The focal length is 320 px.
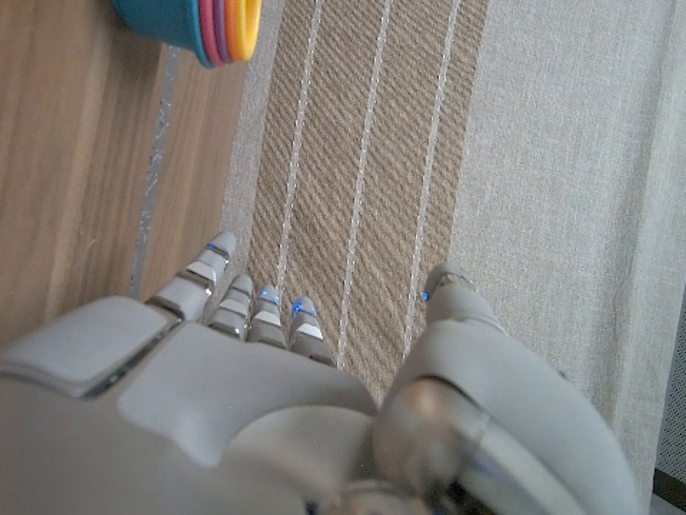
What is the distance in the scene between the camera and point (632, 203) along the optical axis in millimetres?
602

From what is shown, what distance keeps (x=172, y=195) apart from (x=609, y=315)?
2.220ft

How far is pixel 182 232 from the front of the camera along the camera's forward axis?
0.287m

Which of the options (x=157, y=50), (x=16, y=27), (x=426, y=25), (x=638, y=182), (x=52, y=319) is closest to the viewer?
(x=16, y=27)

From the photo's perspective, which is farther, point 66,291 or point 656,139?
point 656,139

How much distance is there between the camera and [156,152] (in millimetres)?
205

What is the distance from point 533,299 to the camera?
0.557m

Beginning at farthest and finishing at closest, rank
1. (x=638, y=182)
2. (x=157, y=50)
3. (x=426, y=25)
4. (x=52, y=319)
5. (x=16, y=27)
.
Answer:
(x=638, y=182) → (x=426, y=25) → (x=157, y=50) → (x=52, y=319) → (x=16, y=27)

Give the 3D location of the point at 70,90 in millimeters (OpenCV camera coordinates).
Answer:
(-112, -64, 116)

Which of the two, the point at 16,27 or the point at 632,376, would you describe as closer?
the point at 16,27

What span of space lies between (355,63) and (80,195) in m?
0.464

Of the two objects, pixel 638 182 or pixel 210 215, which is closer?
pixel 210 215

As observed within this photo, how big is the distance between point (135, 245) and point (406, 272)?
39.1 centimetres

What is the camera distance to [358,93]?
49.9 centimetres

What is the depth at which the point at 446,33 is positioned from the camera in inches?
21.09

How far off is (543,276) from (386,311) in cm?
26.3

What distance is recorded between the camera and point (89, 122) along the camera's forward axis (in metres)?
0.130

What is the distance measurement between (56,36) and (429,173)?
0.481 metres

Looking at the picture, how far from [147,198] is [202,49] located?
4.12 inches

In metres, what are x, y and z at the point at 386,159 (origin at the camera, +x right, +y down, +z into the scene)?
(0.062, -0.138, 0.506)

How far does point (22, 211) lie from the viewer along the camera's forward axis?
0.101 meters

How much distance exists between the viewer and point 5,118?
8.8cm

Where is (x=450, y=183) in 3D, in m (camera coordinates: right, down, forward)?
(0.162, -0.105, 0.529)
